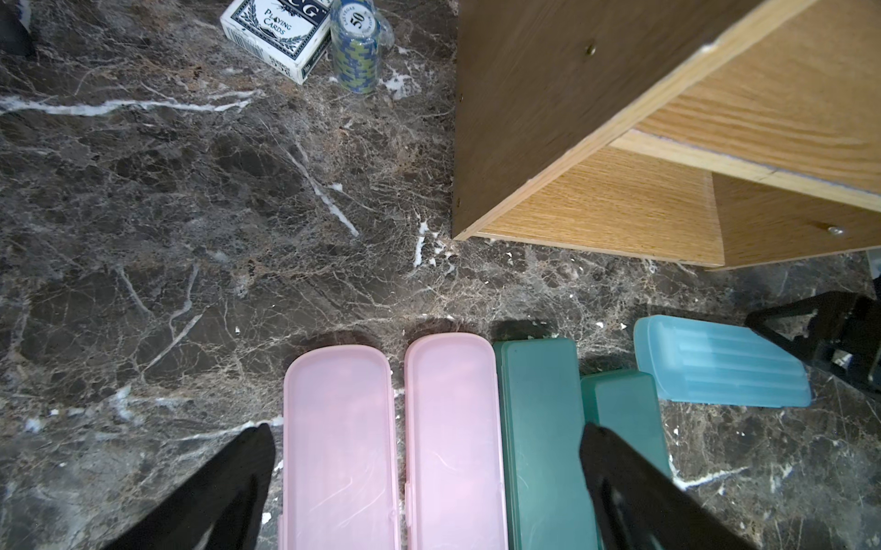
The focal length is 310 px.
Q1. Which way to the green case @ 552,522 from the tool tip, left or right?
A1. right

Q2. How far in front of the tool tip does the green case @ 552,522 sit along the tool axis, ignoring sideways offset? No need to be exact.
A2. 6 cm

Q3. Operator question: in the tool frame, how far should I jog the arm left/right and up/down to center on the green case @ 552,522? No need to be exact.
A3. right: 9 cm, down: 18 cm

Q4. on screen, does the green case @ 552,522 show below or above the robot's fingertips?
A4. below

